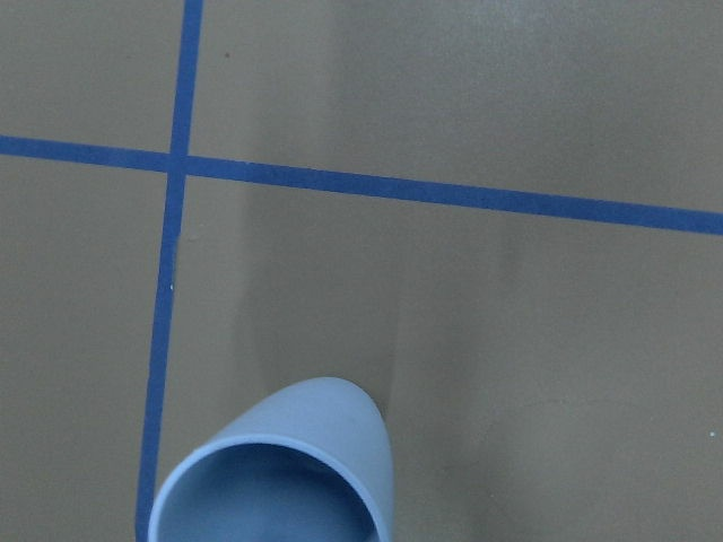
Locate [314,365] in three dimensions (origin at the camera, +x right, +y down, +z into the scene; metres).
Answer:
(-0.024, 0.050, 0.269)

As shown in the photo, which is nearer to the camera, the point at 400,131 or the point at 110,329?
the point at 400,131

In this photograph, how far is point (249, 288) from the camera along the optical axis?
27.0 centimetres

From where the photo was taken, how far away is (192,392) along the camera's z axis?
0.915 ft

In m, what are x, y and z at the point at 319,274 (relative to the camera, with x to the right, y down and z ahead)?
(-0.022, 0.003, 0.265)

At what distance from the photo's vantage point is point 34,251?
0.284m

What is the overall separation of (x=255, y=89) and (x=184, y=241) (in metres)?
0.086

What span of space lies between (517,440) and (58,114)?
29.2cm

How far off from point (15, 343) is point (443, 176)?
0.251 metres

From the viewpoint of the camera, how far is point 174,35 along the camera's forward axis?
264 mm

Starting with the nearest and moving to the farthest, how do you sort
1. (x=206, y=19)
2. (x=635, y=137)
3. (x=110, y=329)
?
(x=635, y=137) → (x=206, y=19) → (x=110, y=329)

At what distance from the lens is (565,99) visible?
243mm

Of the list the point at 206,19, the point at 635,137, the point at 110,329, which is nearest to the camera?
the point at 635,137

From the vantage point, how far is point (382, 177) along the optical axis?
25.7 cm

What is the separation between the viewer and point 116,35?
0.268m

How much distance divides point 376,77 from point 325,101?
27mm

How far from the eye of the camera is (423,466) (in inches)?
10.49

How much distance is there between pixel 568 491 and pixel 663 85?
19.9cm

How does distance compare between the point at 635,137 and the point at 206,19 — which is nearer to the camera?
the point at 635,137

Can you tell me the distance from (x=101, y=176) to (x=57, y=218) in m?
0.035

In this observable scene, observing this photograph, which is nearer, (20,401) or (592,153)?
(592,153)

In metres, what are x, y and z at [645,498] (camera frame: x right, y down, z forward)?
(0.139, 0.112, 0.254)

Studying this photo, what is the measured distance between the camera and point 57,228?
0.281 metres
